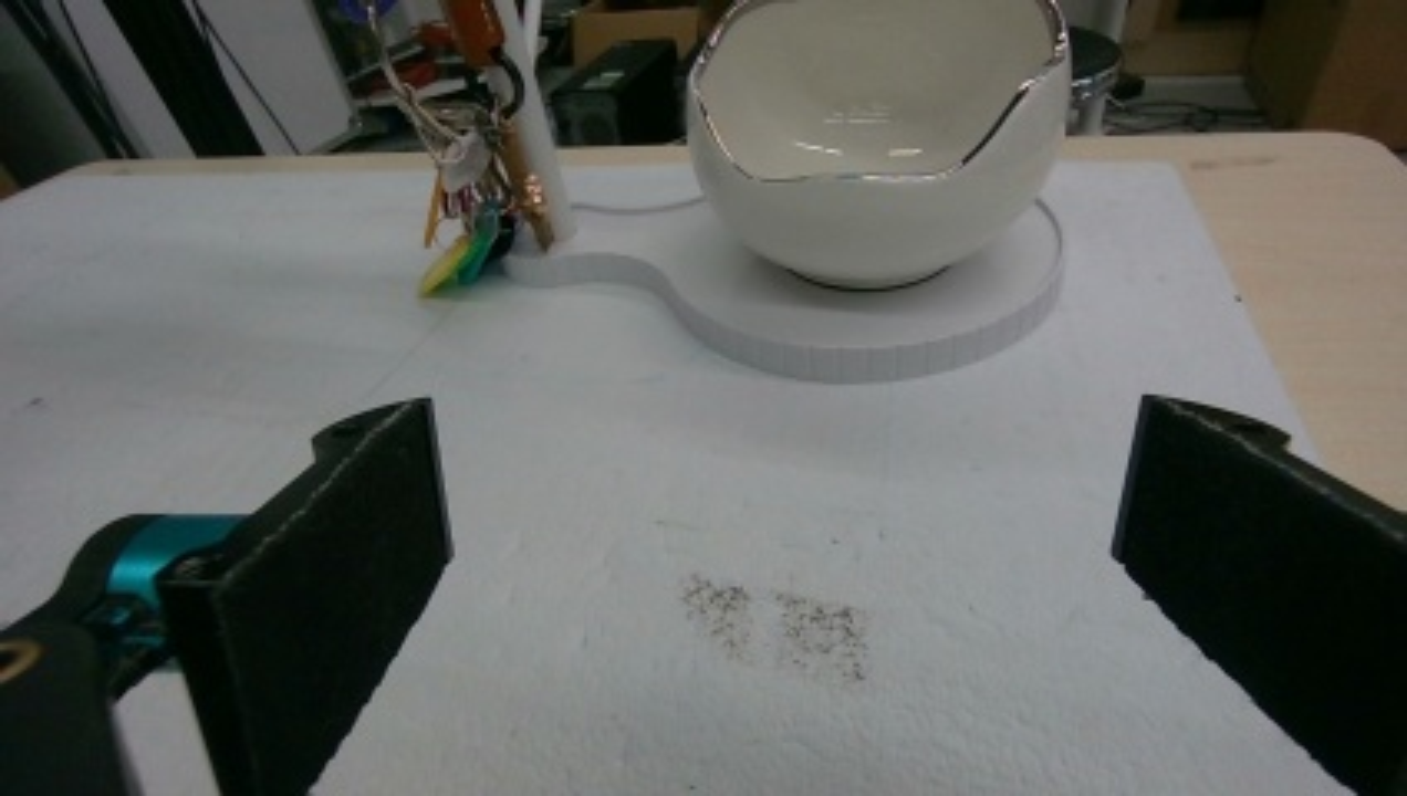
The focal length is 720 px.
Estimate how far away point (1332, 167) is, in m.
0.359
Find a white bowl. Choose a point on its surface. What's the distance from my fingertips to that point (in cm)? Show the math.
Where the fingertips would meet: pixel (760, 439), depth ≈ 11.2 cm
White bowl: pixel (877, 107), depth ≈ 31.1 cm
Forward = object depth − fingertip depth = 31.1 − 11.2 = 19.9 cm
Right of the fingertips ≈ 6.7 cm
Down from the fingertips ≈ -13.1 cm
Total distance = √(forward² + right² + down²) = √(19.9² + 6.7² + (-13.1)²) = 24.7 cm
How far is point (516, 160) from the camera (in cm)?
31.2
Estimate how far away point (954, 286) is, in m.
0.274
